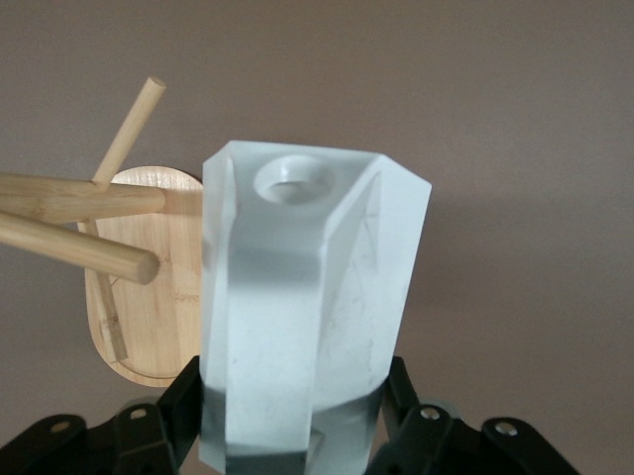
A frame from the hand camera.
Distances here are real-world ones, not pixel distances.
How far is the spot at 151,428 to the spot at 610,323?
Roughly 20.4 in.
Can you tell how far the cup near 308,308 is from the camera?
Roughly 3.5 in.
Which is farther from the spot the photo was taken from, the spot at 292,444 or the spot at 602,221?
The spot at 602,221.
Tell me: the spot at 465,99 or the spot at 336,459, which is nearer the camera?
The spot at 336,459.
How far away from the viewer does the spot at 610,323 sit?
Roughly 17.5 in.
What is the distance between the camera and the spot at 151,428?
Roughly 4.0 in.
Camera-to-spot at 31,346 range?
Roughly 14.7 in.
